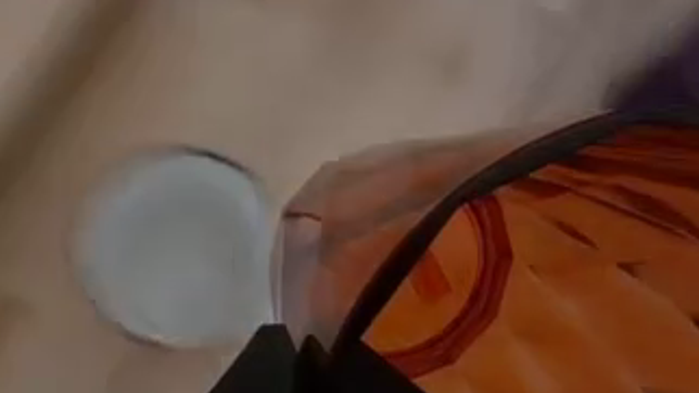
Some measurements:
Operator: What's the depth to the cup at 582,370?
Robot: Around 145 mm.
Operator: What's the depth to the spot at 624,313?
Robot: Around 148 mm.
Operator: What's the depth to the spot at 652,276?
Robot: Around 148 mm.
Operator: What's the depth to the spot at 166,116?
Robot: Around 437 mm.
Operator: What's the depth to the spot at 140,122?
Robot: Around 433 mm.
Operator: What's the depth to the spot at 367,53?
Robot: Around 478 mm.
